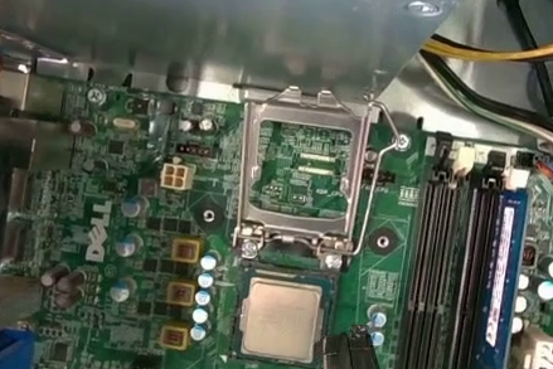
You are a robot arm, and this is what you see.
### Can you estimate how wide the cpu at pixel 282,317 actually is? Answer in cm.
Roughly 3.4 cm.

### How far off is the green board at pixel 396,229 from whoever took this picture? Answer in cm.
Roughly 21.5 cm.

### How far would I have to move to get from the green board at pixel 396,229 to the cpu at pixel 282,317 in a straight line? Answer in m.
Roughly 0.061 m.

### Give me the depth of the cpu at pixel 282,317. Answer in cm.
Roughly 20.9 cm.

